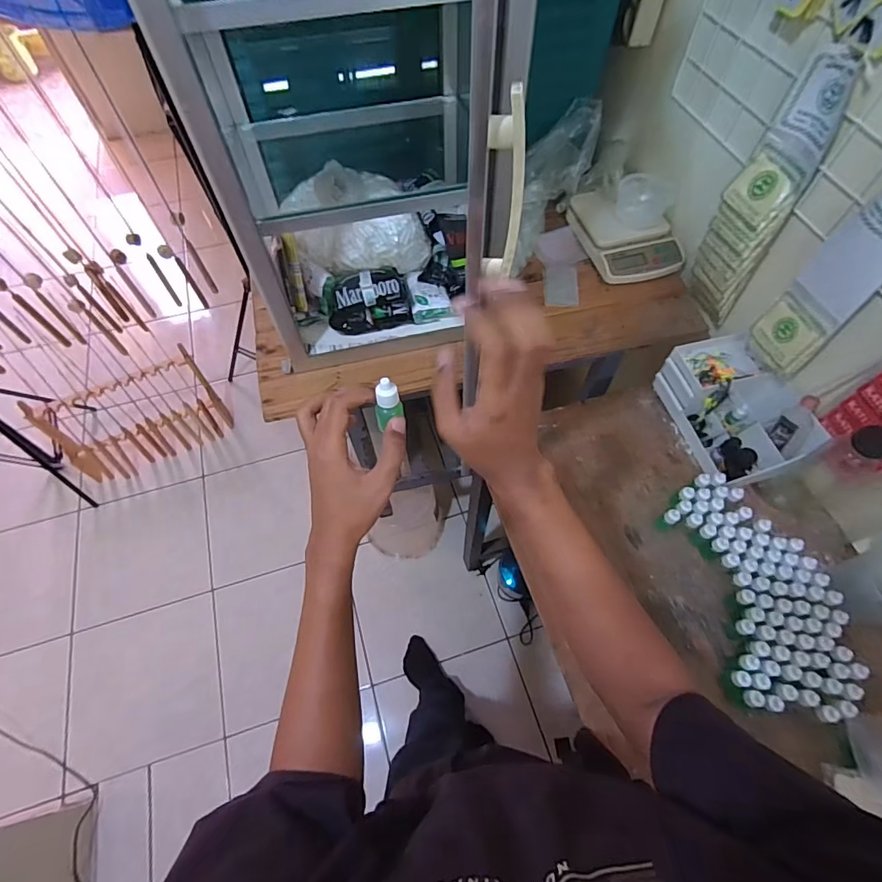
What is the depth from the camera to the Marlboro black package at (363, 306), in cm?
75.4
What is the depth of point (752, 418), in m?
0.72
